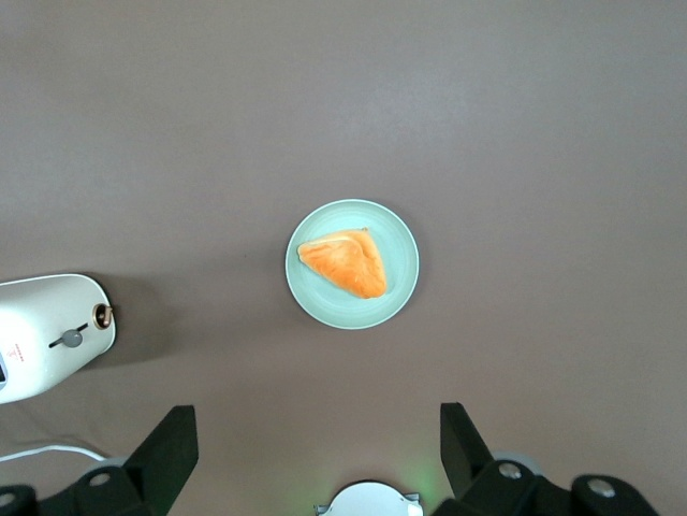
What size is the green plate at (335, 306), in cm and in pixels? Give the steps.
Actual span ~ 20.1 cm
Edge pixels: (286, 263), (419, 263)
Apparent span = 419 - 286 = 133 px
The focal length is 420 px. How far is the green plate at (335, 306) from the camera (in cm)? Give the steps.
Depth = focal length * actual span / apparent span = 420 * 20.1 / 133 = 63.5 cm
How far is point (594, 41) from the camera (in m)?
0.58
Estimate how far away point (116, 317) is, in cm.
66.0
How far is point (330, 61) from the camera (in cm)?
58.2
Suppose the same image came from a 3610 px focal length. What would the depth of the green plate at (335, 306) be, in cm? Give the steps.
Depth = focal length * actual span / apparent span = 3610 * 20.1 / 133 = 545.6 cm
